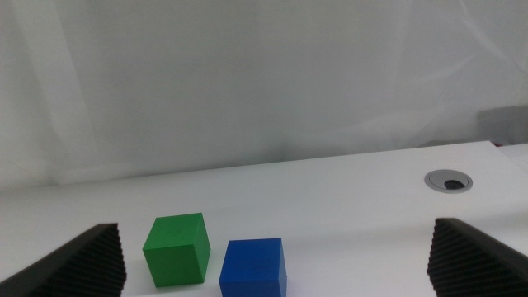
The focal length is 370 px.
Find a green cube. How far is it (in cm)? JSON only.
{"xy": [175, 248], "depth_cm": 35.7}
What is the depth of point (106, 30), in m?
0.503
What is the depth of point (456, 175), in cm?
49.2
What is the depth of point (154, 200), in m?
0.537
